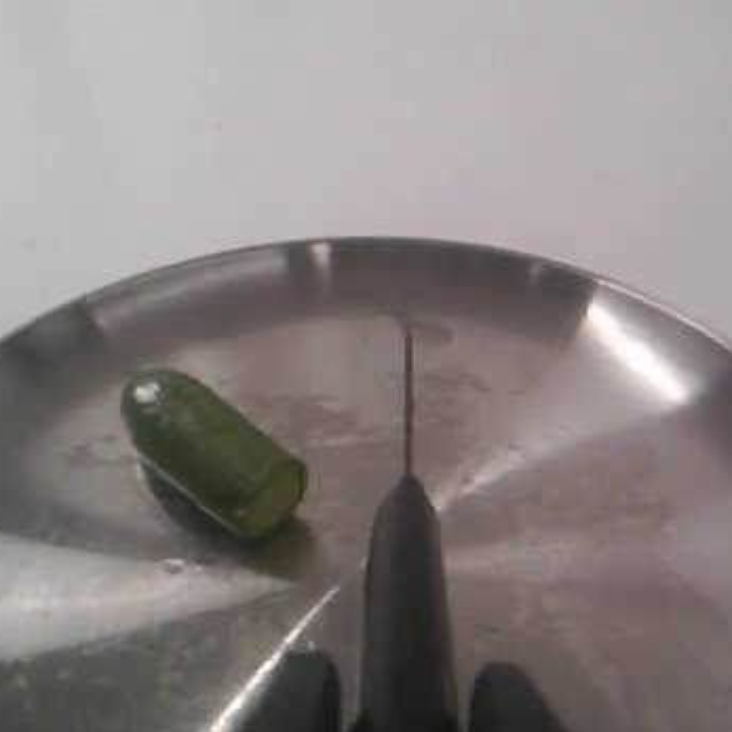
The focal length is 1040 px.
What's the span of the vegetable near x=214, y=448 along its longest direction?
5.6cm
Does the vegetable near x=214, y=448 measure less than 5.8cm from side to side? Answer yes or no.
Yes
